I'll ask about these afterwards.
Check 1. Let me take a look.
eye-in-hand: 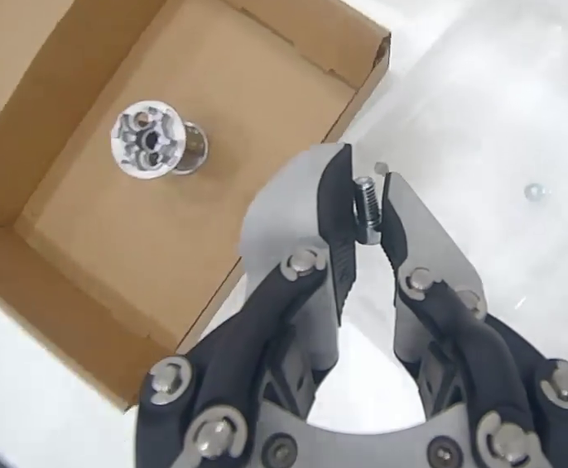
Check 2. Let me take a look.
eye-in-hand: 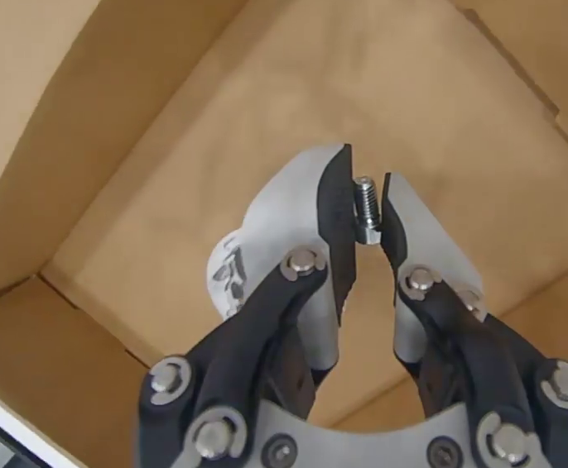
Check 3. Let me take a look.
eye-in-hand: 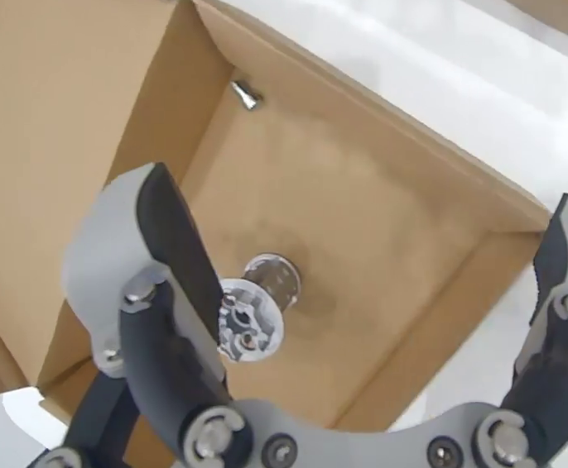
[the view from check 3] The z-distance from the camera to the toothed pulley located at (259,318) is 253 mm.
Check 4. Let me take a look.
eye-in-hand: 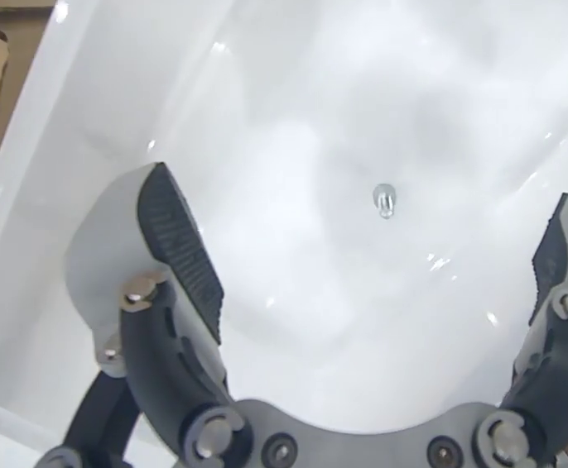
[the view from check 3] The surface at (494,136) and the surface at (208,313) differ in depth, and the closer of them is the surface at (208,313).
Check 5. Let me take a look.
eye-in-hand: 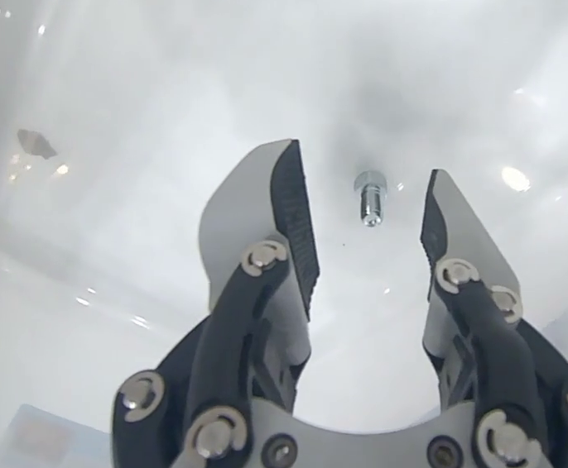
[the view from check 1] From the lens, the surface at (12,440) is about 410 mm away.
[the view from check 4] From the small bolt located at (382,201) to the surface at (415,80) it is 69 mm.
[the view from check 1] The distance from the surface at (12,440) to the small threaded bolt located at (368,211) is 442 mm.
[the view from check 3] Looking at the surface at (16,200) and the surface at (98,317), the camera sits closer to the surface at (98,317).
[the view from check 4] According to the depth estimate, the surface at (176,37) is 178 mm from the camera.
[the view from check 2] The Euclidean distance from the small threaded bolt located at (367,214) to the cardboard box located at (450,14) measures 102 mm.
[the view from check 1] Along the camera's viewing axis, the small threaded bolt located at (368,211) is 126 mm out.
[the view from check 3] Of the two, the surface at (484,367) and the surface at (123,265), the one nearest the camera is the surface at (123,265).
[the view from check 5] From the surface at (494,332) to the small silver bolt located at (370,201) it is 82 mm.
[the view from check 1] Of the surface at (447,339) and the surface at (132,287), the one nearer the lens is the surface at (447,339).
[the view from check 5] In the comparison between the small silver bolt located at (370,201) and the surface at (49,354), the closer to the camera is the small silver bolt located at (370,201).
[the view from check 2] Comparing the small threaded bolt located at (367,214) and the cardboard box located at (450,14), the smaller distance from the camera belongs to the small threaded bolt.
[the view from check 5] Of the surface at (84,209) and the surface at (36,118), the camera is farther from the surface at (84,209).
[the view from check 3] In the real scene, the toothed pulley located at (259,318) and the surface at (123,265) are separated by 165 mm, point to point.
